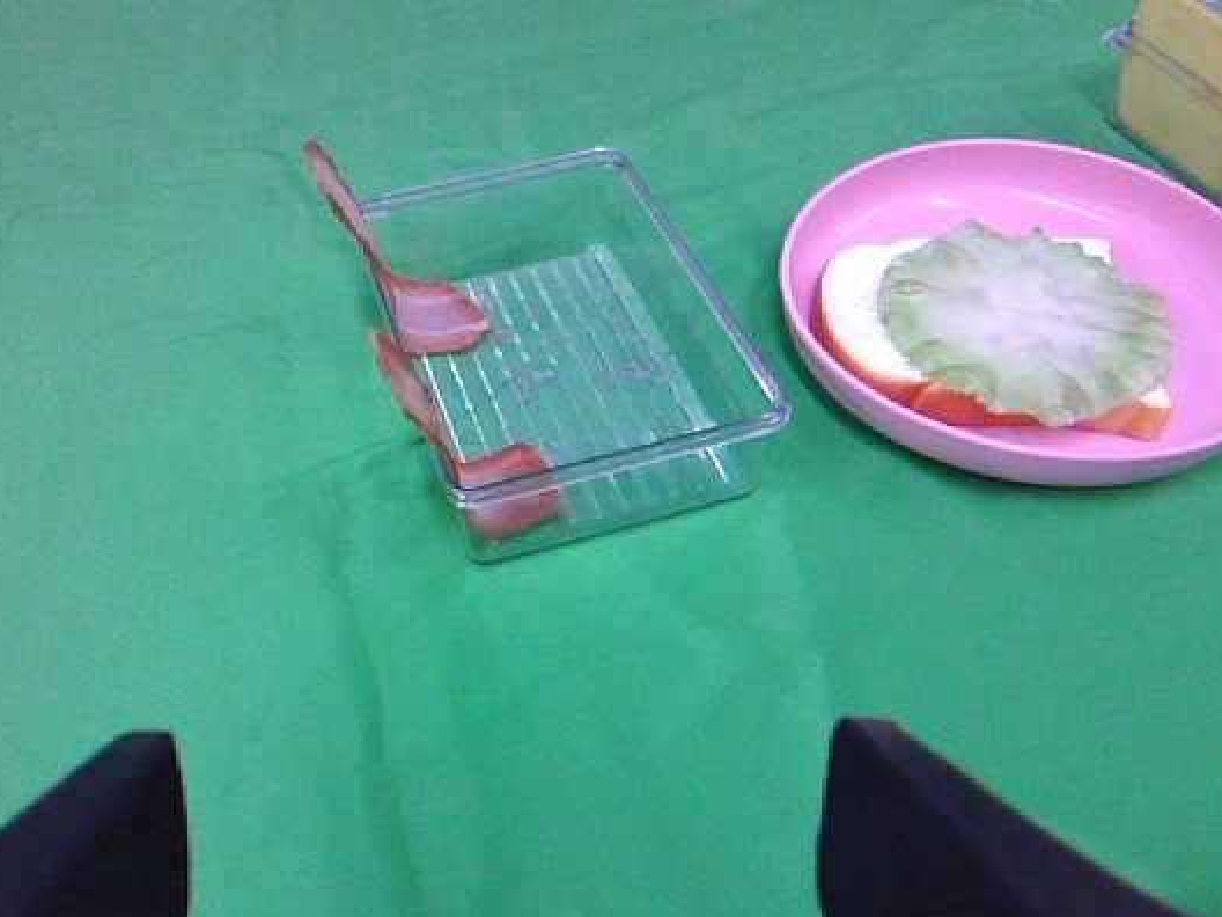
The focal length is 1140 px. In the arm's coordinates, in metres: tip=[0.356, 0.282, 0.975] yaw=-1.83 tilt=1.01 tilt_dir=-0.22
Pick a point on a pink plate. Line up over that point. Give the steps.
Pink plate: at (1058, 452)
Going straight down, the gripper lands: below the image
Offset right in the image ≈ 0.204 m
Offset up in the image ≈ 0.230 m
Image right, in the arm's axes = (cos(yaw), sin(yaw)) = (cos(-1.83), sin(-1.83)) = (-0.256, -0.967)
Image up, in the arm's axes = (-sin(yaw), cos(yaw)) = (0.967, -0.256)
Move = offset right * image right + offset up * image up = 0.204 * (-0.256, -0.967) + 0.230 * (0.967, -0.256) = (0.170, -0.256) m
New position = tip + move = (0.356, 0.282) + (0.170, -0.256) = (0.526, 0.026) m
Distance to move = sqrt(0.170^2 + (-0.256)^2) = 0.307 m
Lined up to begin with (within 0.02 m)? 0.307 >= 0.02, so no
